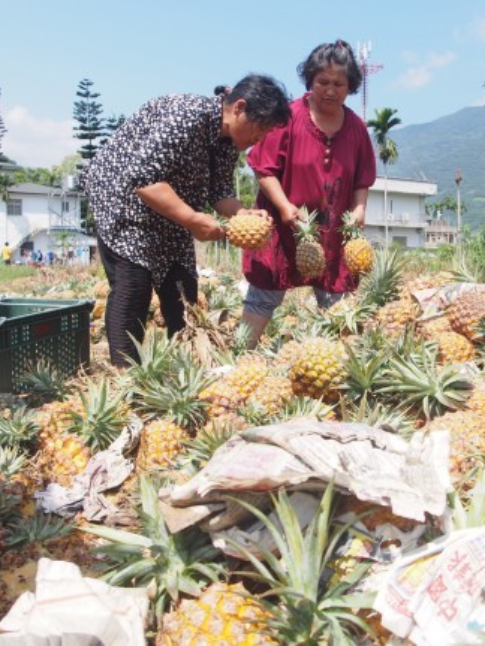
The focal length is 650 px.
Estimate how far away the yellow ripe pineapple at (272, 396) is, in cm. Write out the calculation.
Opposite edges: (287, 377), (259, 407)
Real span ≈ 20.3 cm
Apparent span = √((287 - 259)² + (407 - 377)²) = 41 px
Depth = focal length × real span / apparent span = 650 × 20.3 / 41 = 321.8 cm
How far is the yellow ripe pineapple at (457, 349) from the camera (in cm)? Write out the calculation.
Opposite edges: (436, 347), (474, 347)
Real span ≈ 20.3 cm
Apparent span = 474 - 436 = 38 px
Depth = focal length × real span / apparent span = 650 × 20.3 / 38 = 347.2 cm
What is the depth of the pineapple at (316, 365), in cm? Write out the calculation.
Opposite edges: (316, 338), (316, 398)
Real span ≈ 29.4 cm
Apparent span = 398 - 338 = 60 px
Depth = focal length × real span / apparent span = 650 × 29.4 / 60 = 318.5 cm
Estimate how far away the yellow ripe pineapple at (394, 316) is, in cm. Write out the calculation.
Opposite edges: (379, 327), (417, 303)
Real span ≈ 27.8 cm
Apparent span = √((417 - 379)² + (327 - 303)²) = 45 px
Depth = focal length × real span / apparent span = 650 × 27.8 / 45 = 401.6 cm
